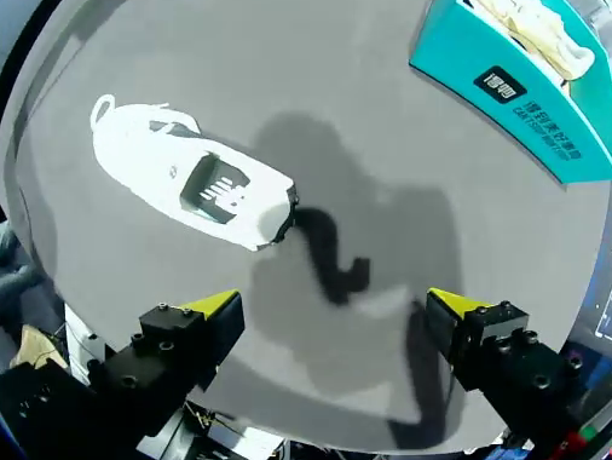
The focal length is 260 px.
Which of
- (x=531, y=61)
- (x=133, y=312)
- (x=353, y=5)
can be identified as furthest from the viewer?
(x=133, y=312)

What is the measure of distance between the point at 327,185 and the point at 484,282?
27.0 cm

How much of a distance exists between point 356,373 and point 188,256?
0.28 m

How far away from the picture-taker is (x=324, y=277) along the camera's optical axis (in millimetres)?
305

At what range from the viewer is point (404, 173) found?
29.2 cm

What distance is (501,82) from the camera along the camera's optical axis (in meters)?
0.20

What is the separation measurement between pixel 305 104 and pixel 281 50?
9.0 centimetres

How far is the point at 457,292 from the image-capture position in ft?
1.01

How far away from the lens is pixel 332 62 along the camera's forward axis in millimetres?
277

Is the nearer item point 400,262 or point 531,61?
point 531,61

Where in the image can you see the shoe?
(190, 172)

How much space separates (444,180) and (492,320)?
0.895 feet

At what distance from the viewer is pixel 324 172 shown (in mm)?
293

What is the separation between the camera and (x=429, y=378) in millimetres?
321

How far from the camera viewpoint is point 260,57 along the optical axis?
10.90 inches

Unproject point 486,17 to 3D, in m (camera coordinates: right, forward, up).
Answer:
(0.287, 0.228, 0.342)

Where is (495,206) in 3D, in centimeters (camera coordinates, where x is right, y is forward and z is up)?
(26.9, 29.5, 2.7)

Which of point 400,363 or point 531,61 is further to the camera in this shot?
point 400,363
